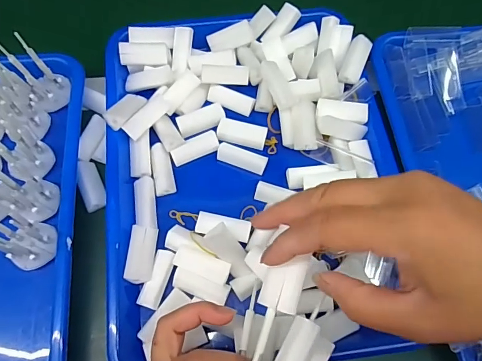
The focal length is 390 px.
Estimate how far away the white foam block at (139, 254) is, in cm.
31.6
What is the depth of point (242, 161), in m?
0.354
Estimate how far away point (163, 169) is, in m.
0.343
